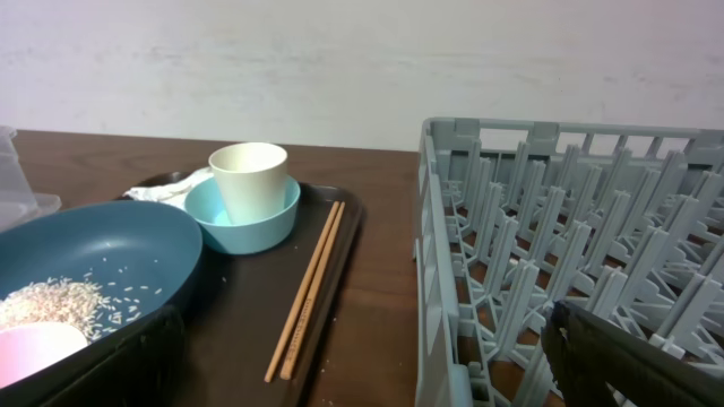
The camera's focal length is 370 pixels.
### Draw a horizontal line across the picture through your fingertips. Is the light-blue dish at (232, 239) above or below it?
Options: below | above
above

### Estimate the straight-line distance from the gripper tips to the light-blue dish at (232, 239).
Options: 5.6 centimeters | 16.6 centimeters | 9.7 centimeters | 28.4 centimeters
28.4 centimeters

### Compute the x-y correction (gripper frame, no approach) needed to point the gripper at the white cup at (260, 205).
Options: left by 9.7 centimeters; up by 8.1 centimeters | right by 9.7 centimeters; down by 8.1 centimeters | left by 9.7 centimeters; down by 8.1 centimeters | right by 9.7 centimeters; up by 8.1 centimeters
left by 9.7 centimeters; down by 8.1 centimeters

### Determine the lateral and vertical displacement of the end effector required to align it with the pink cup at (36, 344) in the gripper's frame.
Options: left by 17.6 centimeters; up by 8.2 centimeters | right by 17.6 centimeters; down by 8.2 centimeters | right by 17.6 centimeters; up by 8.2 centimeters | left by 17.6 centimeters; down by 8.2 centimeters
left by 17.6 centimeters; down by 8.2 centimeters

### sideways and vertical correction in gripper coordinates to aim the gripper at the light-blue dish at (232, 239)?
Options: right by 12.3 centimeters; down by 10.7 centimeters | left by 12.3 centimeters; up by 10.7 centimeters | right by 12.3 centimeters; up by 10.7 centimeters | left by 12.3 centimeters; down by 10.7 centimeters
left by 12.3 centimeters; down by 10.7 centimeters

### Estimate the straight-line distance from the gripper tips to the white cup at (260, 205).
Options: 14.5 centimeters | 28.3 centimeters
28.3 centimeters

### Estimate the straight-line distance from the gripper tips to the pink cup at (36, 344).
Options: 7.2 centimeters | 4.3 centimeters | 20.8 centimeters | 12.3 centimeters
20.8 centimeters

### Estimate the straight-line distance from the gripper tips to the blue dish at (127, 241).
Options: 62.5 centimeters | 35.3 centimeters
35.3 centimeters

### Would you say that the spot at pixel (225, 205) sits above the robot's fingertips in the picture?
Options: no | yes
yes

